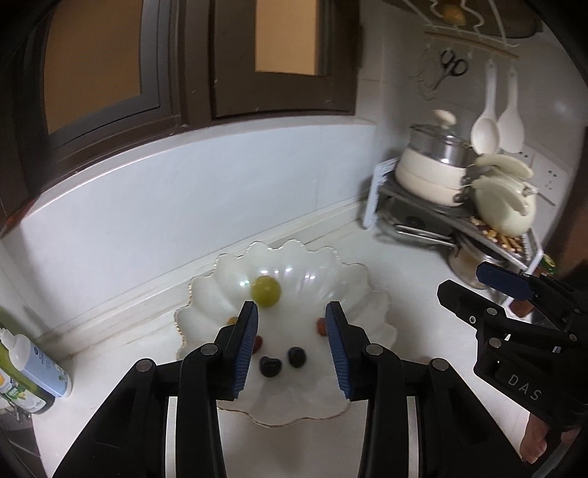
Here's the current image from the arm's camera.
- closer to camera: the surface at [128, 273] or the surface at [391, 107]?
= surface at [128, 273]
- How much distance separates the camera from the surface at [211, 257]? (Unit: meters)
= 0.364
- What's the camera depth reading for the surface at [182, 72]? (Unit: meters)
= 0.229
